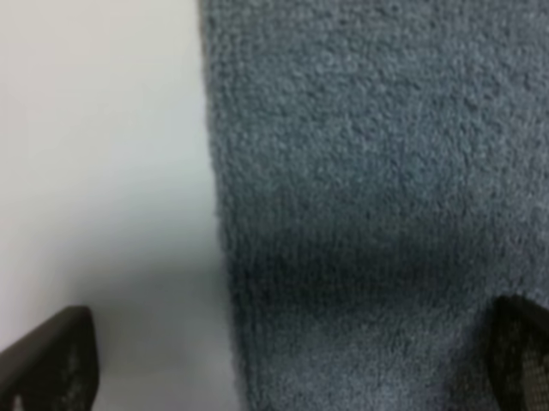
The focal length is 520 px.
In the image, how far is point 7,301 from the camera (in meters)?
0.112

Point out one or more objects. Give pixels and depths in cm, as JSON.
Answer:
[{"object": "table", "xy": [103, 128], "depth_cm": 9.9}, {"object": "towel", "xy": [369, 171], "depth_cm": 10.0}]

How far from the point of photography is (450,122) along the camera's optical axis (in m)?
0.097

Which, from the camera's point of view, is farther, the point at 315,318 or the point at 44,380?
the point at 315,318

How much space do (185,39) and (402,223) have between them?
54mm

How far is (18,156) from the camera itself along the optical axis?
0.100 m

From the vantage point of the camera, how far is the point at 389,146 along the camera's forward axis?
0.099 meters

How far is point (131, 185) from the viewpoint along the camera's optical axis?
10.4 centimetres

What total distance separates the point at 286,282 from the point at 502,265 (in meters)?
0.044

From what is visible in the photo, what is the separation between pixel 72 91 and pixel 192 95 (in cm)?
2.2

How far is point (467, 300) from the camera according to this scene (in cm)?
11.1

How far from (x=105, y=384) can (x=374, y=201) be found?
7.5 cm

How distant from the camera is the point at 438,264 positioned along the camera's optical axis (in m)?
0.107

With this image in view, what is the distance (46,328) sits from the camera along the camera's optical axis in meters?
0.095

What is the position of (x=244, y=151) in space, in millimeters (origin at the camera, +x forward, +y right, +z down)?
(98, -6, -10)

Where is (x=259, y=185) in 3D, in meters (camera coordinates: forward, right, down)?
(0.101, -0.003, -0.004)

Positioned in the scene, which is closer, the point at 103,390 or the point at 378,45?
the point at 378,45
